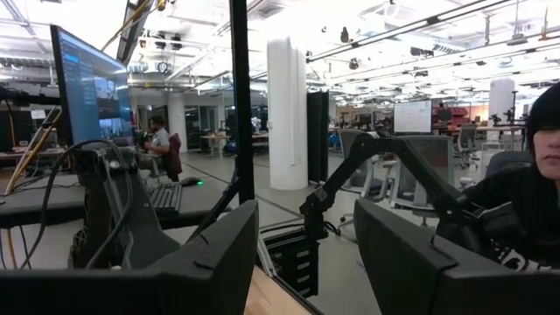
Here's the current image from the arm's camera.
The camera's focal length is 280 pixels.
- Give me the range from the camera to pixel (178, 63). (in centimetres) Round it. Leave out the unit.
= 531
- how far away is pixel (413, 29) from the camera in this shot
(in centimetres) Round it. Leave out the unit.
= 448
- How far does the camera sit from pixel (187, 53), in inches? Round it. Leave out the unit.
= 207
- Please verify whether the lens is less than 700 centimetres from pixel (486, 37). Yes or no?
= yes
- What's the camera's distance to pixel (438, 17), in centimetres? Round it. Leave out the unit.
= 420
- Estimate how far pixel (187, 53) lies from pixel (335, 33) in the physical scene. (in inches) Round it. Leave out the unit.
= 107
